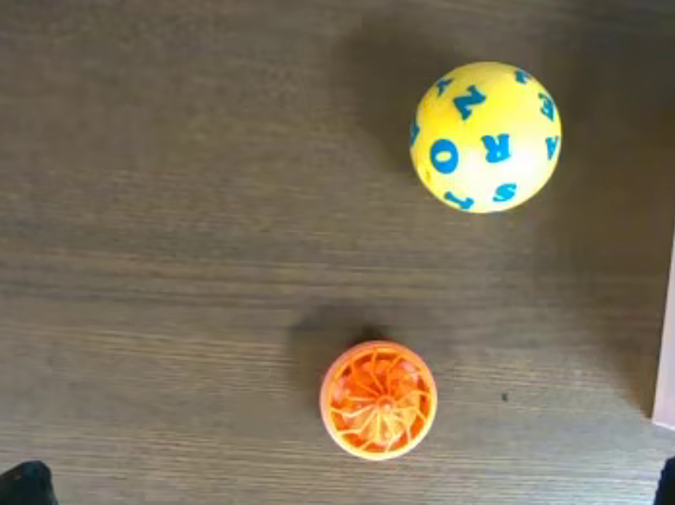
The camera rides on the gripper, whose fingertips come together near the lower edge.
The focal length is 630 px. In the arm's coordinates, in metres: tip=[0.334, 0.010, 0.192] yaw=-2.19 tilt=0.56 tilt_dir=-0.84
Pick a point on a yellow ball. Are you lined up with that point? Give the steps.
Yellow ball: at (484, 138)
Spot straight below the gripper: (302, 379)
Error right in the picture: about 0.068 m
Error up in the picture: about 0.100 m
Picture right, in the arm's axes = (cos(yaw), sin(yaw)) = (cos(-2.19), sin(-2.19)) = (-0.580, -0.814)
Picture up, in the arm's axes = (-sin(yaw), cos(yaw)) = (0.814, -0.580)
Move = error right * picture right + error up * picture up = 0.068 * (-0.580, -0.814) + 0.100 * (0.814, -0.580) = (0.042, -0.113) m
Target = tip + move = (0.334, 0.010) + (0.042, -0.113) = (0.376, -0.103) m
Length of the move = sqrt(0.042^2 + (-0.113)^2) = 0.121 m
Lined up (within 0.02 m)? 0.121 >= 0.02, so no
